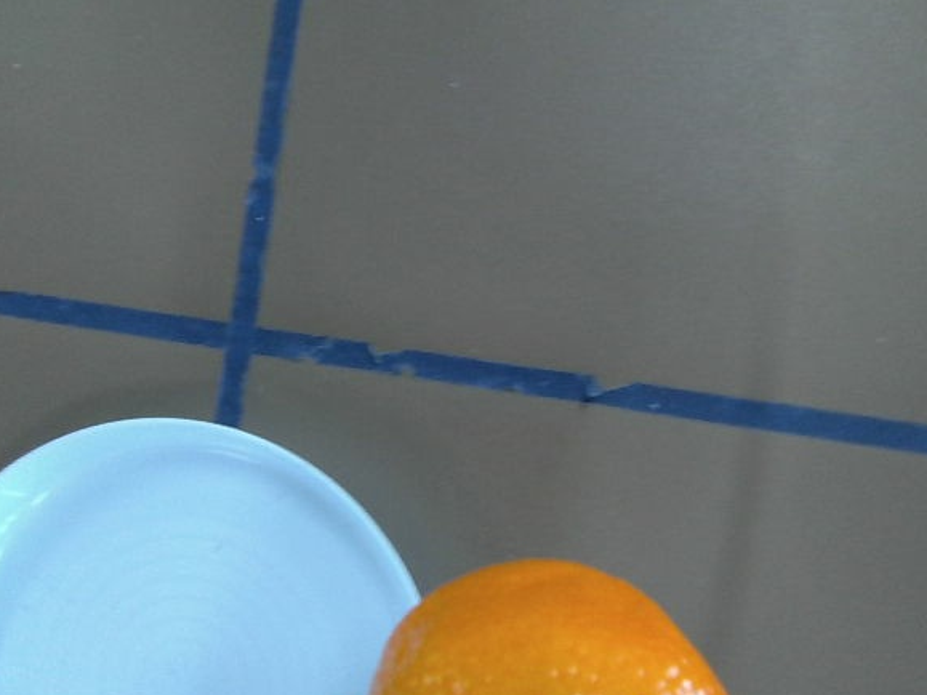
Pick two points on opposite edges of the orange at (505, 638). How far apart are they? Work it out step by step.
Real size ≈ 6.0 cm
Opposite edges: (391, 638), (686, 638)
Size in the image = 686 − 391 = 295 px
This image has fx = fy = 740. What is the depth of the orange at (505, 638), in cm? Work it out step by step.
Depth = focal length × real size / size in the image = 740 × 6.0 / 295 = 15.1 cm
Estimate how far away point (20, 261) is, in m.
0.281
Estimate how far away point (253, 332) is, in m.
0.271
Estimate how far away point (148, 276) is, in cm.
27.6
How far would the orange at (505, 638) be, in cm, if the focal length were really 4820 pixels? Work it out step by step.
Depth = focal length × real size / size in the image = 4820 × 6.0 / 295 = 98.0 cm
